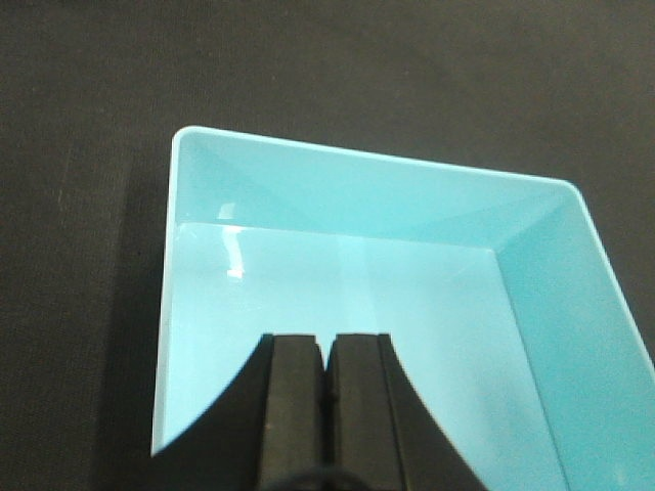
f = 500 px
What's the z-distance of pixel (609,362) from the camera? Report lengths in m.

That's 0.368 metres.

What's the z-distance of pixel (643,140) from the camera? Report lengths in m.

That's 0.681 metres.

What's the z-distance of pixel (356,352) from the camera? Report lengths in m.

That's 0.100 metres.

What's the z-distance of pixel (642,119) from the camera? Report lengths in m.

That's 0.710 metres.

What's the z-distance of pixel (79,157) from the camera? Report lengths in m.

That's 0.371 metres.

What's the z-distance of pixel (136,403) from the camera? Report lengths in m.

That's 0.303 metres.

